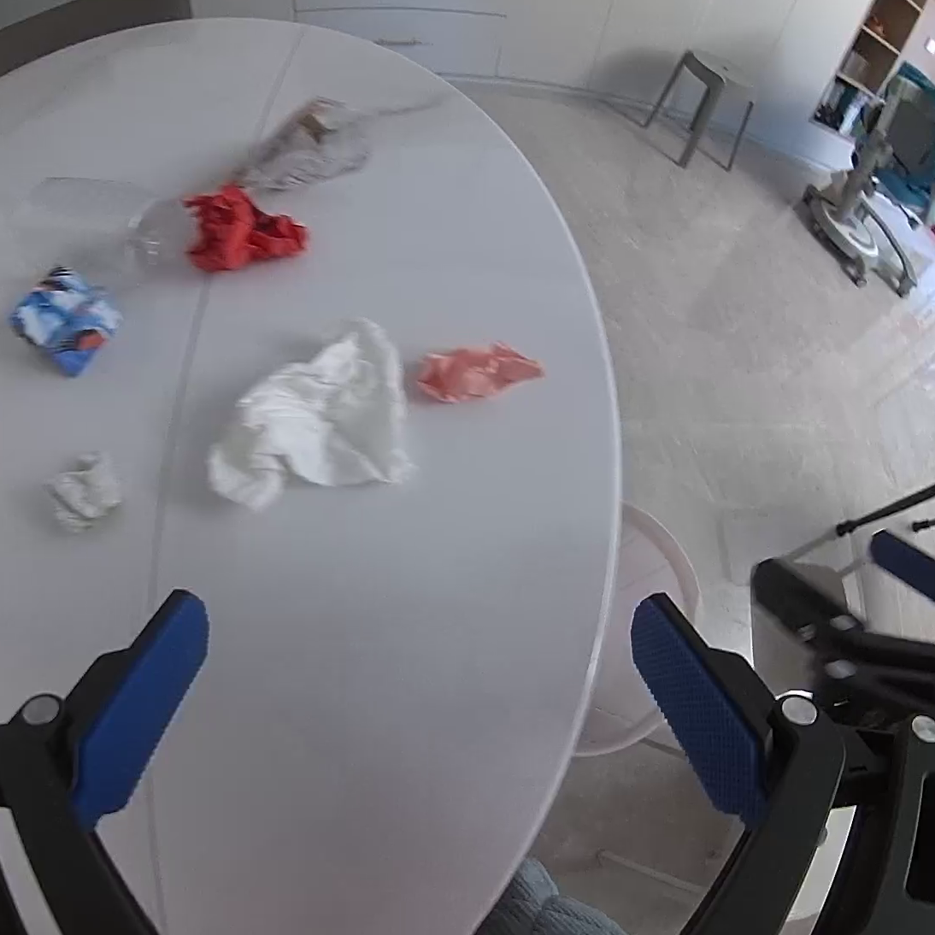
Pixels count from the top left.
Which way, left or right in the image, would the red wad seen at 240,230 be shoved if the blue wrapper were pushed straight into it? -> right
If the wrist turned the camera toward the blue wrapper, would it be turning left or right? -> left
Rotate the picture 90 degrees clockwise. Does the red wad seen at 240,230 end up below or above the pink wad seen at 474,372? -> above
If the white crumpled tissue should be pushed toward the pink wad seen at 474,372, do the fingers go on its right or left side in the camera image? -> left
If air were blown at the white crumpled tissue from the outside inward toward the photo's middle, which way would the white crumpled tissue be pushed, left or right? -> right
